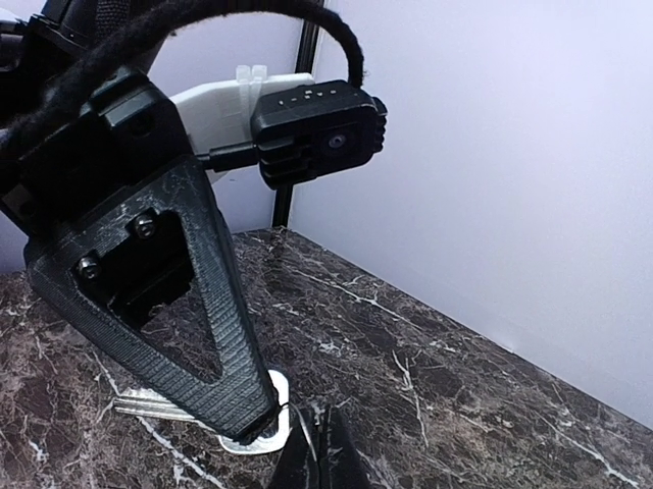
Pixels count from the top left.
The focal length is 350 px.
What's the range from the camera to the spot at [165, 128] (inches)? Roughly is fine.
Its depth is about 4 inches.

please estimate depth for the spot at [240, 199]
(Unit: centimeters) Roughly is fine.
Close to 82 centimeters.

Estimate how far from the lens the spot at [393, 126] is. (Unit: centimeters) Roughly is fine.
Somewhere near 65 centimeters.

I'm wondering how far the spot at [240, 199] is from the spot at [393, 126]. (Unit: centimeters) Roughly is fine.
approx 39 centimeters

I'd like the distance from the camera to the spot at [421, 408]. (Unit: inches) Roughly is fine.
It's about 15 inches away.

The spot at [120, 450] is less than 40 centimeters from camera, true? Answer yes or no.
yes

